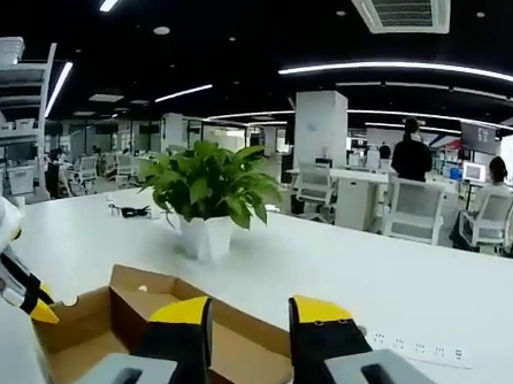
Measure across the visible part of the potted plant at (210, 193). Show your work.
Physical size ≈ 26.7 cm
Edges: (179, 214), (263, 160)
Apparent size = sqrt((263 - 179)^2 + (214 - 160)^2) = 100 px
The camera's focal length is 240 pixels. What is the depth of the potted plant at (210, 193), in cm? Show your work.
Distance = focal length * physical size / apparent size = 240 * 26.7 / 100 = 64.1 cm
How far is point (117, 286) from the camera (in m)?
0.340
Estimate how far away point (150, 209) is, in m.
1.049
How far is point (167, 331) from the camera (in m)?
0.070
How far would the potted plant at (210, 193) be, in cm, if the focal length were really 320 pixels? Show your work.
Distance = focal length * physical size / apparent size = 320 * 26.7 / 100 = 85.4 cm
